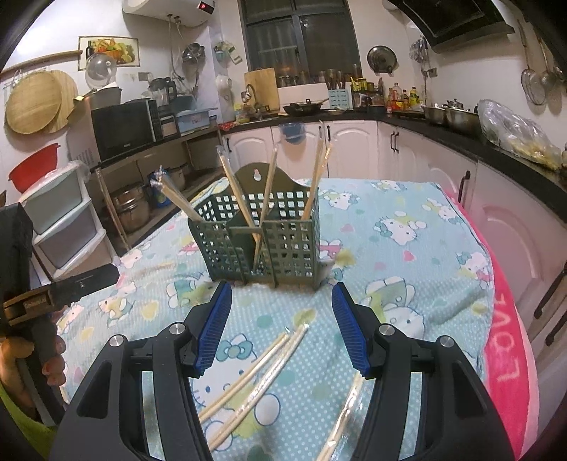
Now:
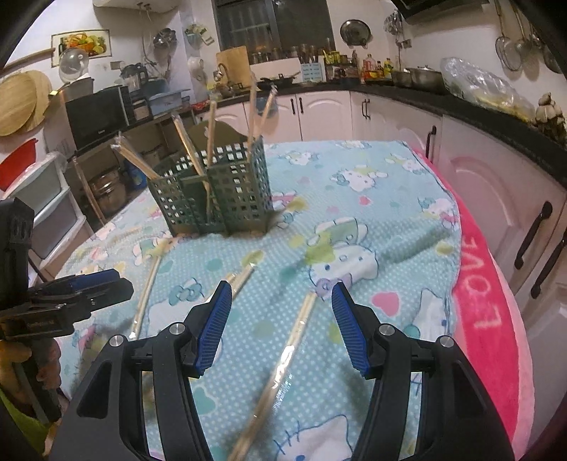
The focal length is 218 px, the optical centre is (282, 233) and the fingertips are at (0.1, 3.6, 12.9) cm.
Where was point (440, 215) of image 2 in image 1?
[477, 274]
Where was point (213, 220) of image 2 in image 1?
[259, 270]
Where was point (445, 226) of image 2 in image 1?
[482, 287]
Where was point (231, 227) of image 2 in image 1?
[279, 280]
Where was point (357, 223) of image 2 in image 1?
[405, 284]
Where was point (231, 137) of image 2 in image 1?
[284, 185]
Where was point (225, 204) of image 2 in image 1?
[277, 258]
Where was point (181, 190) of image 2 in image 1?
[229, 238]
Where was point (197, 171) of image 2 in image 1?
[245, 218]
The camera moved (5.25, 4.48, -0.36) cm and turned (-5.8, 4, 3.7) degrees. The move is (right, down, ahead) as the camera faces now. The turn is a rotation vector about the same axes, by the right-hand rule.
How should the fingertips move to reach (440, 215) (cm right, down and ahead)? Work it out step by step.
In image 1: (477, 274)
Lens distortion: too large to triangulate
Depth: about 25.3 cm
Right of the camera: about 22.8 cm
Down from the camera: about -2.5 cm
From the fingertips = (right, down, depth) - fingertips = (22.8, -2.5, 25.3) - (0.1, 3.6, 12.9) = (22.7, -6.1, 12.4) cm
Between the fingers? no
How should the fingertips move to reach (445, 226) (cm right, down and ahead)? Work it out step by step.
In image 1: (482, 287)
Lens distortion: too large to triangulate
Depth: about 22.7 cm
Right of the camera: about 21.5 cm
Down from the camera: about -0.8 cm
From the fingertips = (right, down, depth) - fingertips = (21.5, -0.8, 22.7) - (0.1, 3.6, 12.9) = (21.4, -4.4, 9.8) cm
Between the fingers? no
